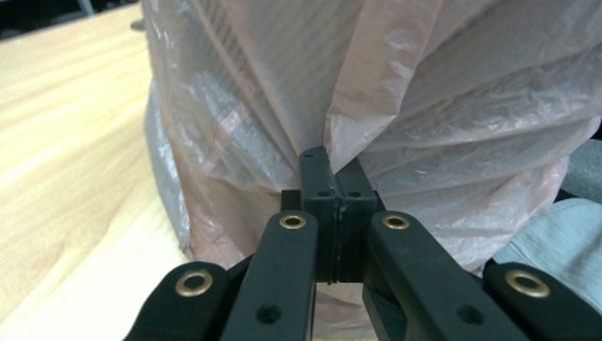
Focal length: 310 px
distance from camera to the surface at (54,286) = 19.2 centimetres
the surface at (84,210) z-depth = 23.0 centimetres
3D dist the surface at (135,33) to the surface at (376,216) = 48.6 centimetres
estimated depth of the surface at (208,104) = 12.1 centimetres
